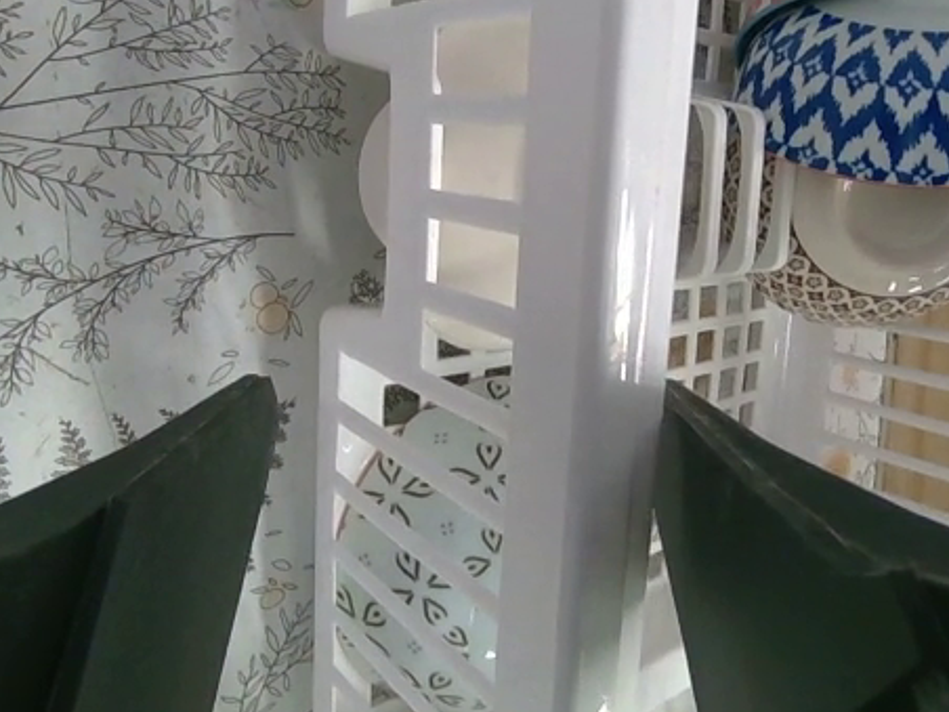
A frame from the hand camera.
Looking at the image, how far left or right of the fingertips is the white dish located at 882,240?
Right 150 millimeters
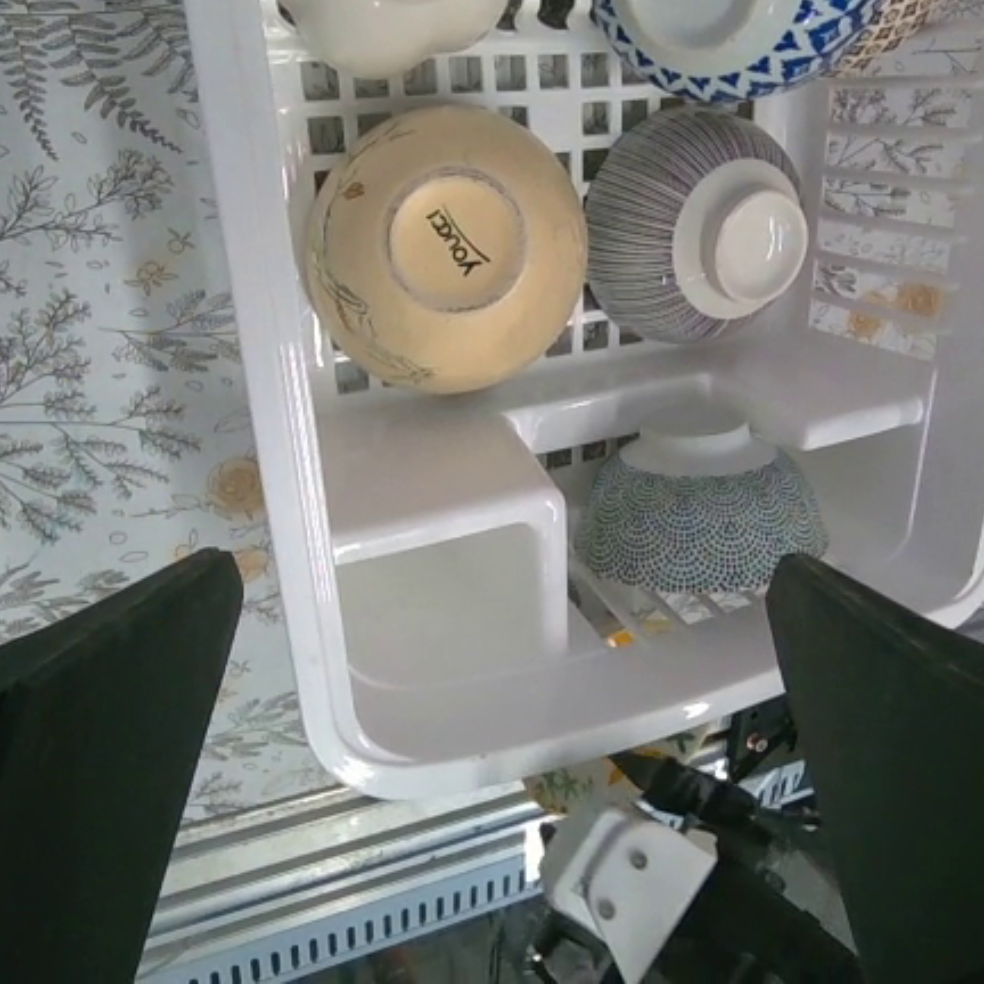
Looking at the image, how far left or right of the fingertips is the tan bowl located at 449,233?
Left 21 millimeters
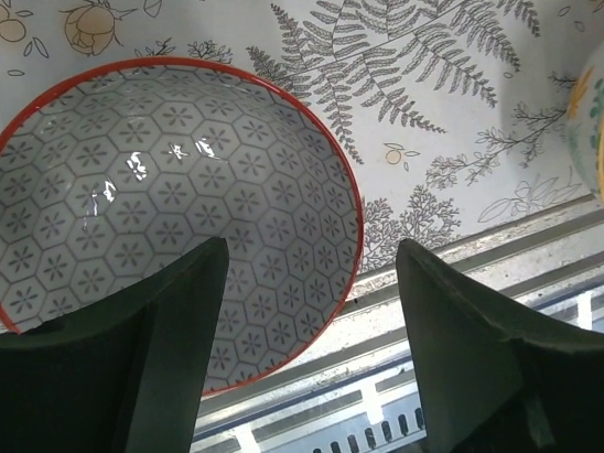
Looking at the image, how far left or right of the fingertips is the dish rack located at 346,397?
Right 19 millimeters
